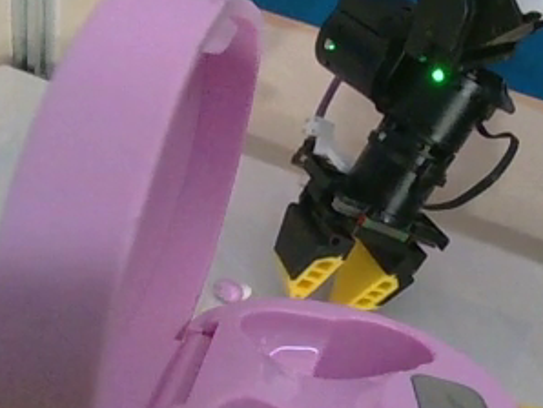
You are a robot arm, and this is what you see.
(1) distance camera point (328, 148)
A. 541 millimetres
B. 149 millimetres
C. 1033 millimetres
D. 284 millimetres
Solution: A
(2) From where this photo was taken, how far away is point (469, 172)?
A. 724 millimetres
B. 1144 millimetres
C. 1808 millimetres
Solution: A
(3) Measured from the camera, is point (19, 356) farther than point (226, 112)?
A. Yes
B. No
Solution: B
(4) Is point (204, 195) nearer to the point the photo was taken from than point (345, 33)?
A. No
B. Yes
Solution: B
